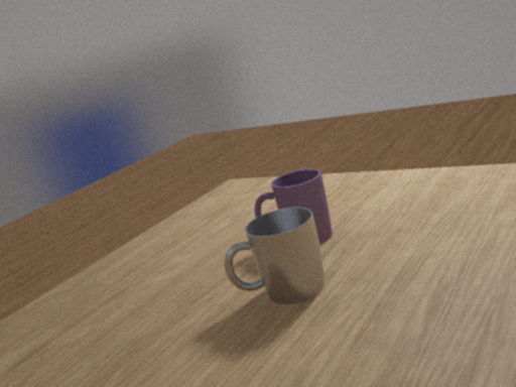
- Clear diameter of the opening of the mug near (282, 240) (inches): 3
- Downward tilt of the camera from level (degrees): 17
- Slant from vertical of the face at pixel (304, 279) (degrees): 6
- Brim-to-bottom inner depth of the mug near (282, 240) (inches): 3
